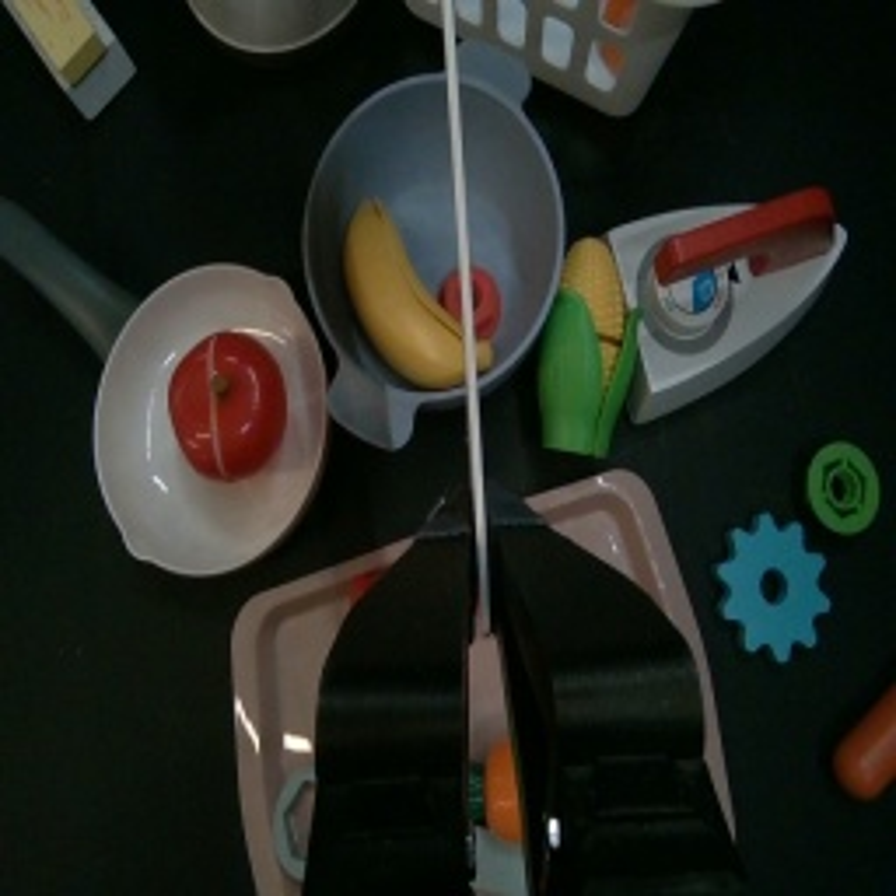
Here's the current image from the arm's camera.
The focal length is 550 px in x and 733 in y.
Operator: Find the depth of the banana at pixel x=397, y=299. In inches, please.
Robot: Depth: 10.9in.
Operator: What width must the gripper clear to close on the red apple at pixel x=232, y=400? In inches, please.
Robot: Approximately 2.1in.
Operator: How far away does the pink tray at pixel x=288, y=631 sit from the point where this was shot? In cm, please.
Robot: That's 28.6cm.
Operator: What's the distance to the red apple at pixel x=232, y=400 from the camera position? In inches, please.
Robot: That's 10.2in.
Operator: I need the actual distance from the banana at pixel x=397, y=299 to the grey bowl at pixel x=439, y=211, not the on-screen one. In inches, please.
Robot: Best guess: 2.4in.
